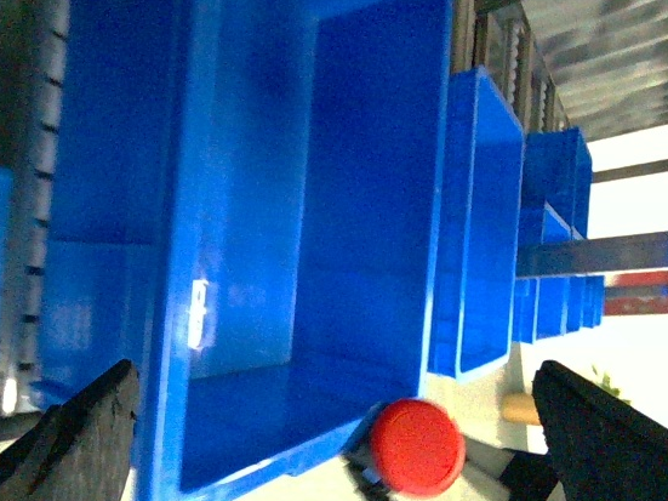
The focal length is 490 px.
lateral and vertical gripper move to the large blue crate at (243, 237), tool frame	Left: 2.0 inches, down: 6.2 inches.
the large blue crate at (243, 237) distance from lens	20.1 inches.
